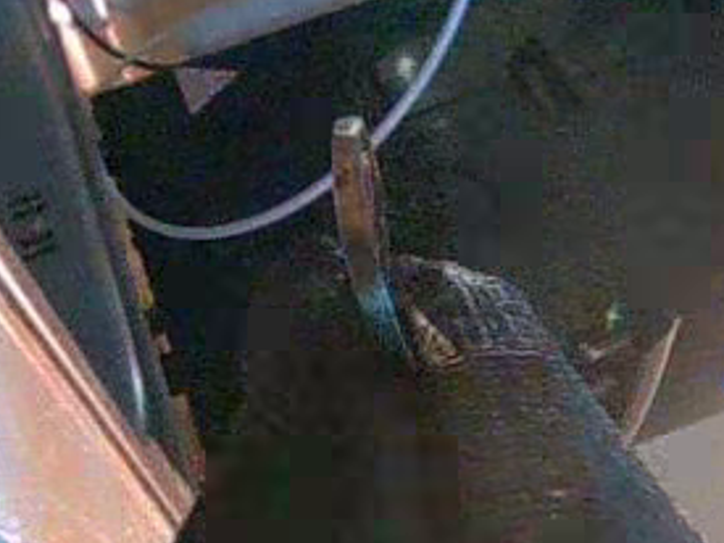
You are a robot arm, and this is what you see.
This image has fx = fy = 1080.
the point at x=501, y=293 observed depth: 82 mm
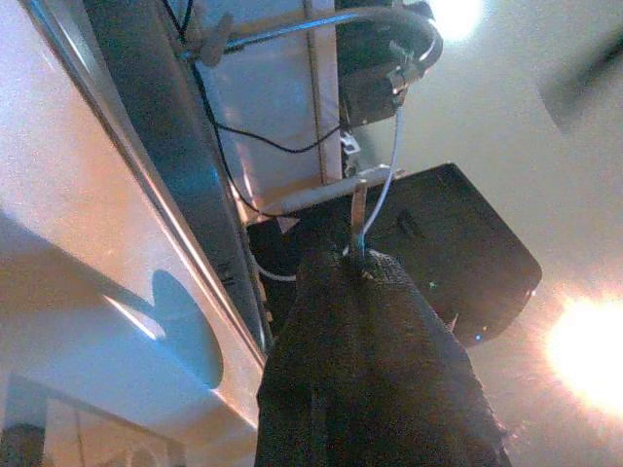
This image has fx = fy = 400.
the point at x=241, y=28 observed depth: 527 mm
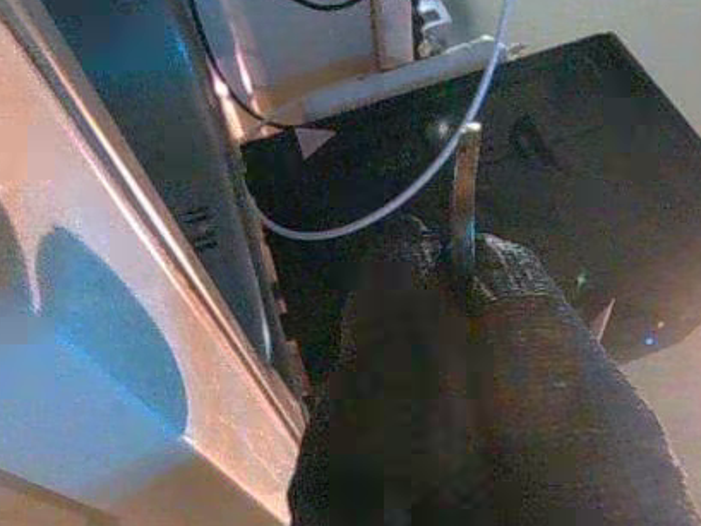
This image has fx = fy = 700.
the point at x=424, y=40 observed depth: 871 mm
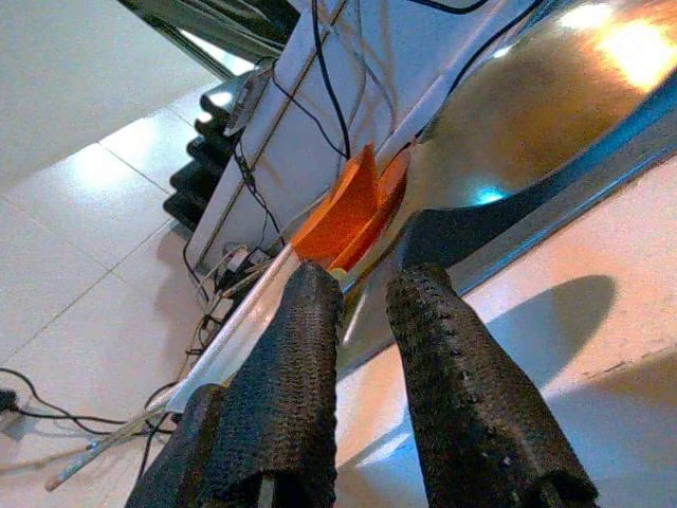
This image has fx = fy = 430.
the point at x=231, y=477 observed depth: 56 mm
